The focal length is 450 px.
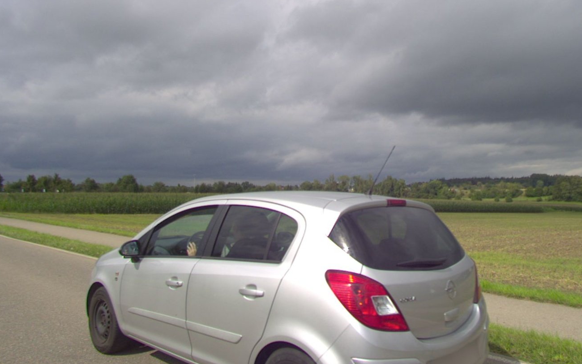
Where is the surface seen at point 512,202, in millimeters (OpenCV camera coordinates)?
(957, 87, 1849)

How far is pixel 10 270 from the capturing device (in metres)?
8.89

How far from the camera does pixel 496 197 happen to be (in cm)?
191

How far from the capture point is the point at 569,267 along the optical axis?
15719mm

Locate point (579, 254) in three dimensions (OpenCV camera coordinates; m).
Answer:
(14.83, 3.61, 21.77)

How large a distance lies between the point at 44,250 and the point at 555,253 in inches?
856

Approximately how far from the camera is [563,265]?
17.1m

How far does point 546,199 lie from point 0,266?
34.1 ft

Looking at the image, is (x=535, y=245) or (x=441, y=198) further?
(x=535, y=245)

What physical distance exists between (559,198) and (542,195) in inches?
2.9

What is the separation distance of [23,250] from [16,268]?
3424mm

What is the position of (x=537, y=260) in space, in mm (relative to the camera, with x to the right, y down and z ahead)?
(10762, 3317, 18567)

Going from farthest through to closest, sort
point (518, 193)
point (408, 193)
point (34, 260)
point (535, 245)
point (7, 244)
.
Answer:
point (535, 245) > point (7, 244) > point (34, 260) > point (408, 193) > point (518, 193)

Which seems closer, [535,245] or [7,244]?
[7,244]

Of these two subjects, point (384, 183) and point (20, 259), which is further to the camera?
point (20, 259)

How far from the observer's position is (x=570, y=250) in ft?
75.4

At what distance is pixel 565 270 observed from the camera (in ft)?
48.2

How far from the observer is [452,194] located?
208 centimetres

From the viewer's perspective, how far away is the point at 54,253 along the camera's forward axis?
1178 centimetres

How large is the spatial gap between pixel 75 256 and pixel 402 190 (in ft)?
34.1

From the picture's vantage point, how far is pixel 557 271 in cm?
1457

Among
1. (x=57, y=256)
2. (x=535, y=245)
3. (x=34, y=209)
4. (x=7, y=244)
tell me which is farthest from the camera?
(x=34, y=209)

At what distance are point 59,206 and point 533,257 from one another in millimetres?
52804
